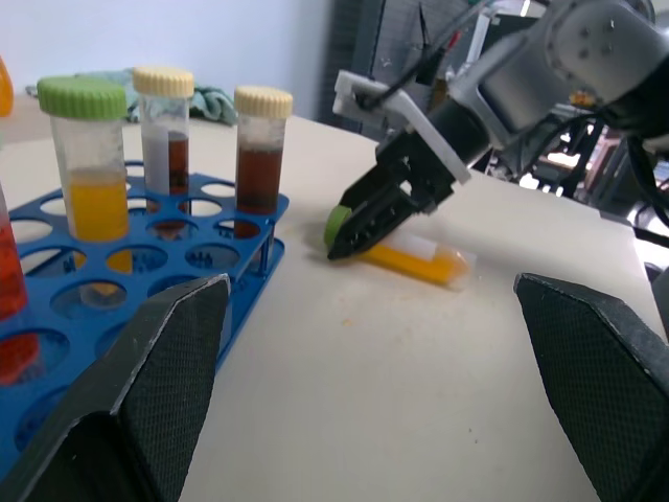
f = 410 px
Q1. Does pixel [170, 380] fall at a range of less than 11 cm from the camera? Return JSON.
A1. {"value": true}

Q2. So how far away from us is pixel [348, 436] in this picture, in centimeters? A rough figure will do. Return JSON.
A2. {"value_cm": 18}

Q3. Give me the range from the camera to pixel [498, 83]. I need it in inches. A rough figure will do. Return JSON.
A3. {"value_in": 10}

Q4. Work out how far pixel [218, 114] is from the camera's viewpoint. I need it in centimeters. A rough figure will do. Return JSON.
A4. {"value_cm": 60}

